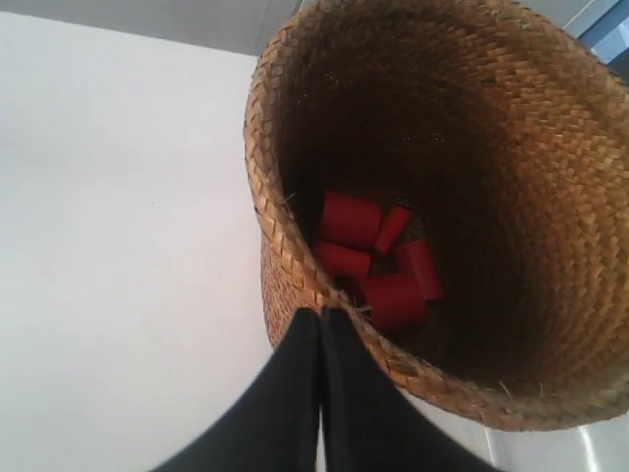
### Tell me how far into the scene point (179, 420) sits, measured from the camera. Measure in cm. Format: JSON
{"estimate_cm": 36.6}

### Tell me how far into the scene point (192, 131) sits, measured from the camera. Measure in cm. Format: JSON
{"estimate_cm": 48.4}

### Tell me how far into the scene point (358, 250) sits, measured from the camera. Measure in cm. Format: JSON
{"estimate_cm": 45.1}

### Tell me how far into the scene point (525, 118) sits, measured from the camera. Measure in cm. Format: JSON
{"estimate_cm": 35.5}

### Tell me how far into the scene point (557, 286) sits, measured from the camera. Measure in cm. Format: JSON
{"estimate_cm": 34.0}

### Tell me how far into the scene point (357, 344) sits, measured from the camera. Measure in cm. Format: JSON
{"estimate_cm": 9.6}

